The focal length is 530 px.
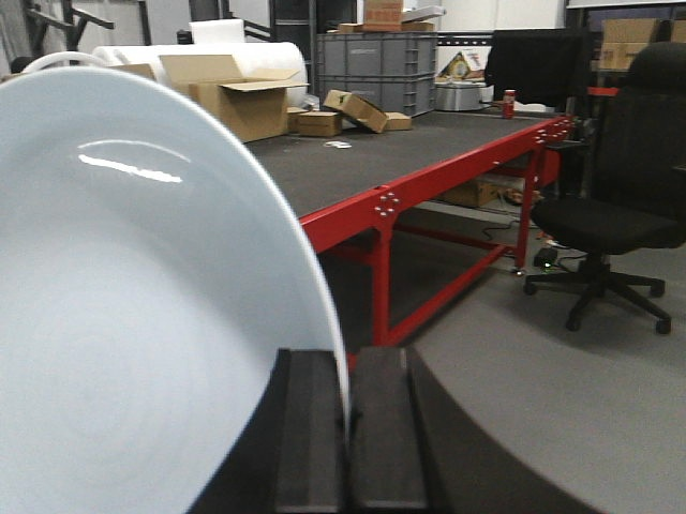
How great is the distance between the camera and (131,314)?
16.5cm

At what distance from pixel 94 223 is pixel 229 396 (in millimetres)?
71

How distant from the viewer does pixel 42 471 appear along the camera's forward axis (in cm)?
16.4

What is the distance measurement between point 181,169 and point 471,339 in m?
2.17

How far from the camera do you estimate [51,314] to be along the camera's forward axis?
16.9cm

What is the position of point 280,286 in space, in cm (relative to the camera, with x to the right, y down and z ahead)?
(-1.7, 1.3, 14.5)

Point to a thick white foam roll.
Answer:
[268,58]

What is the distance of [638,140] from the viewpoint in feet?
7.22

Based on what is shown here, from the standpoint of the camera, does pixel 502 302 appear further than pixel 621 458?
Yes

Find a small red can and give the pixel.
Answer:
[509, 104]

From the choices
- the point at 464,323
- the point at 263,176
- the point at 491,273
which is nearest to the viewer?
the point at 263,176

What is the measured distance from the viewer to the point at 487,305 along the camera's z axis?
2.48 meters

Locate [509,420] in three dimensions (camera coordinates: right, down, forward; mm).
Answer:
(546, 595, 1746)

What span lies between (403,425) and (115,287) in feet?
0.37

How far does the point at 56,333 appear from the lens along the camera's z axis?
16.7 cm

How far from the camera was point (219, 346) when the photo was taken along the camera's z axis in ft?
0.51

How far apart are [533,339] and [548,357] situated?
0.13m

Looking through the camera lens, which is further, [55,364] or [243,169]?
[55,364]

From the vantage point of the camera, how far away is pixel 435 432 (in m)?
0.08
